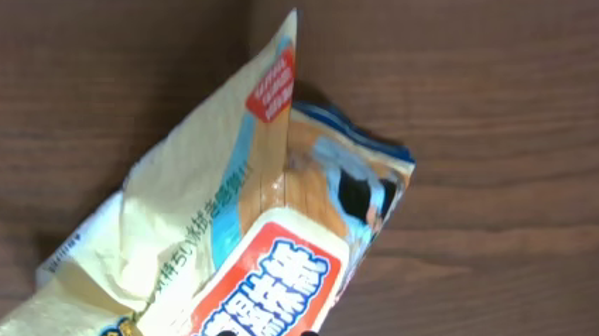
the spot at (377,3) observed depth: 26.4 centimeters
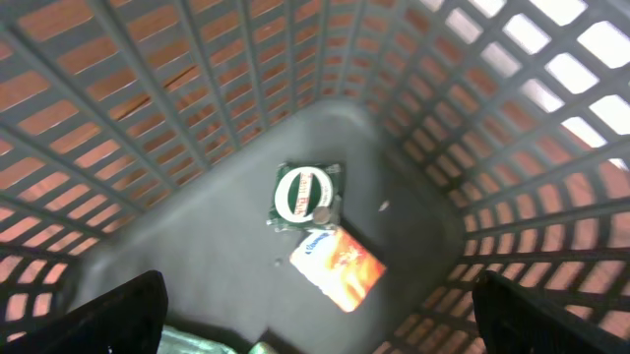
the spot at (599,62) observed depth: 17.3 centimeters
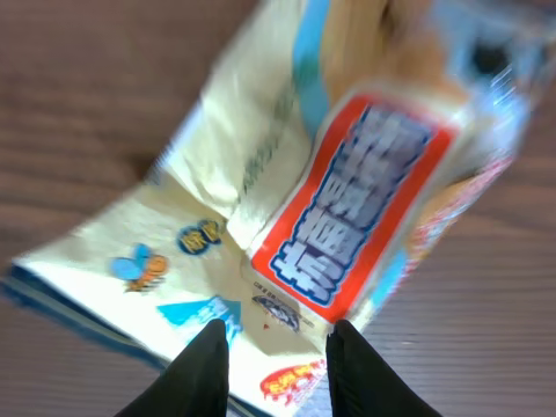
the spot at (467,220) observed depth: 17.2 centimeters
